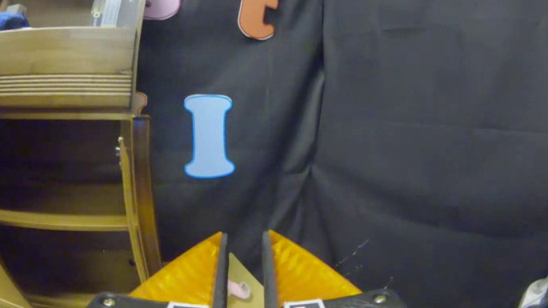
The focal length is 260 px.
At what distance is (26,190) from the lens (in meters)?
0.39

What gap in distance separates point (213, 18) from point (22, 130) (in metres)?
0.75

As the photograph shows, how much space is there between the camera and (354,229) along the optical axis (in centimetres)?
87.4

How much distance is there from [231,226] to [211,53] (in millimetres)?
711

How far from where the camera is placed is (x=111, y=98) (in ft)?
1.00

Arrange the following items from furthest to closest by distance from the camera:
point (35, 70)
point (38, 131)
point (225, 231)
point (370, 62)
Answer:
point (225, 231) → point (370, 62) → point (38, 131) → point (35, 70)

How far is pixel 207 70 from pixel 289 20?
0.43 meters

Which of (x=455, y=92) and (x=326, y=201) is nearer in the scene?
(x=455, y=92)

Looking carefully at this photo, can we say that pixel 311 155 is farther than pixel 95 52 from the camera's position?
Yes

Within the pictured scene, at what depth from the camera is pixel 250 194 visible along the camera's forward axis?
928 mm

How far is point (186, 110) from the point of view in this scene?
770 mm

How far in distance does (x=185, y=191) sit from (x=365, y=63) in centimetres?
79.3

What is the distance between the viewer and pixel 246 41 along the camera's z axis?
0.83 metres

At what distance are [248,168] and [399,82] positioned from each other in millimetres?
608

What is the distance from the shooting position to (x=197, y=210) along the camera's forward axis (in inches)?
33.17

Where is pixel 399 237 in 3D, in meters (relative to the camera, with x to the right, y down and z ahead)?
(0.413, 0.312, 0.726)

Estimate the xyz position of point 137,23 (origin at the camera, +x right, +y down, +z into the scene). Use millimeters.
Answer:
(-220, -240, 323)

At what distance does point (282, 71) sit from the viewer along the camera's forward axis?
2.973 feet

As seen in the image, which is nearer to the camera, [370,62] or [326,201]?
[370,62]

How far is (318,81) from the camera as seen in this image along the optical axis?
3.200 feet

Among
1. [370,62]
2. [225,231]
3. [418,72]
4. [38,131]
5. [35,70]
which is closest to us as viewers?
[35,70]

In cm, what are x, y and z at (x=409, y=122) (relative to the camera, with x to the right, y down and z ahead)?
(41.4, -9.8, 69.8)

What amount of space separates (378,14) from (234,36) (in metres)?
0.54
